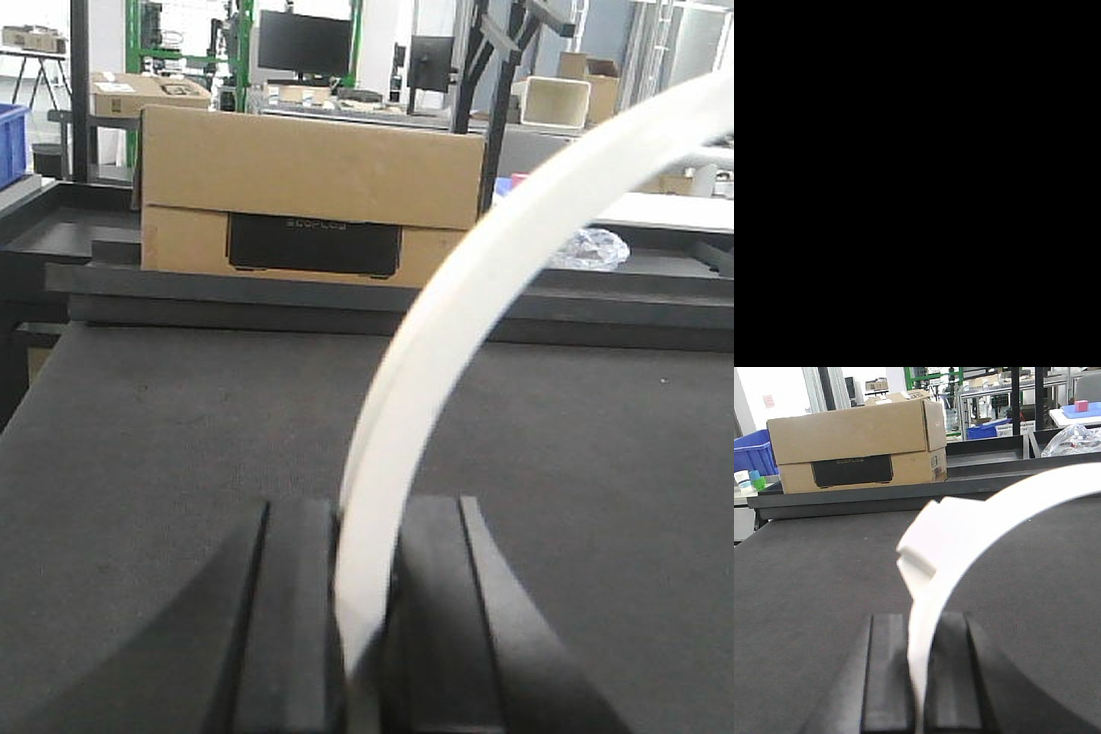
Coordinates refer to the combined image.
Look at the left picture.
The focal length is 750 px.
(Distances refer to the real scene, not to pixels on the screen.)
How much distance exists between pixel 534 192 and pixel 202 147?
919 millimetres

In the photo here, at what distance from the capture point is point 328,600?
3.40 inches

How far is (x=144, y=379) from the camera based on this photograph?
34.20 inches

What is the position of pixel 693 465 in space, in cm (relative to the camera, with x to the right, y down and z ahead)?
(35.2, 10.6, 83.3)

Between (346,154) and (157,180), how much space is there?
245 millimetres

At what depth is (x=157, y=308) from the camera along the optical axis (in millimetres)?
995

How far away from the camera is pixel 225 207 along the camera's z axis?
0.974m

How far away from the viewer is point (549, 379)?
0.993m

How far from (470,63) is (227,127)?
43.28 inches

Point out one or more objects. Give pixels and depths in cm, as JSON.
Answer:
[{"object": "cardboard box", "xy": [313, 192], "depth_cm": 98.7}, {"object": "white PVC pipe", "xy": [490, 260], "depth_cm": 9.2}]

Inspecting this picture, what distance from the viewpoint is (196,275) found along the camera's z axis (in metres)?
0.976

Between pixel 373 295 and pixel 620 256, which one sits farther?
pixel 620 256

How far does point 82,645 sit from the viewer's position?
1.675ft

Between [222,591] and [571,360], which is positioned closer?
[222,591]

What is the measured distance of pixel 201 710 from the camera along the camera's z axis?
0.067 metres

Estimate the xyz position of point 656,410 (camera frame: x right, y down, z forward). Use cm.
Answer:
(35.6, 5.3, 94.5)

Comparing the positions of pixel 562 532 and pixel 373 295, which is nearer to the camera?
pixel 562 532

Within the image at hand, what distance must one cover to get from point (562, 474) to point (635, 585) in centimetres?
16.1
